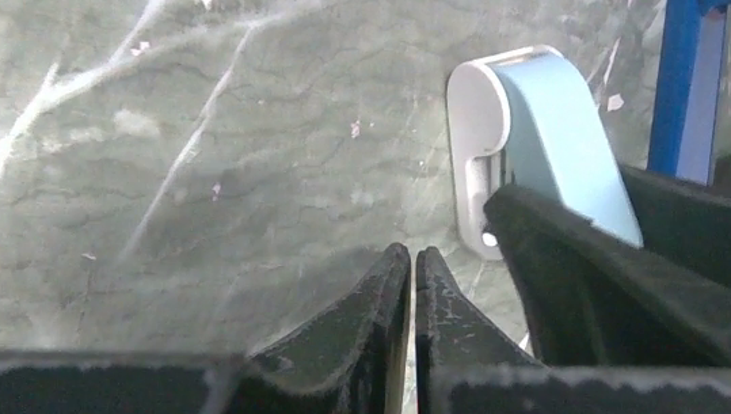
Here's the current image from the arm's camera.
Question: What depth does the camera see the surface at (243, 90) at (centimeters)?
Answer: 13.9 centimeters.

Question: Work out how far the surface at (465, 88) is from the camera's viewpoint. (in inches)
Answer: 6.1 inches.

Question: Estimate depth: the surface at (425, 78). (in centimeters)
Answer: 16.1 centimeters.

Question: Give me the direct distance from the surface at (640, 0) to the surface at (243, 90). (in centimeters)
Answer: 14.4 centimeters.

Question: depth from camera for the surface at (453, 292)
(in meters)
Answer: 0.107 meters.

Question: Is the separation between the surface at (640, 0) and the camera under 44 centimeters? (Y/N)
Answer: Y.

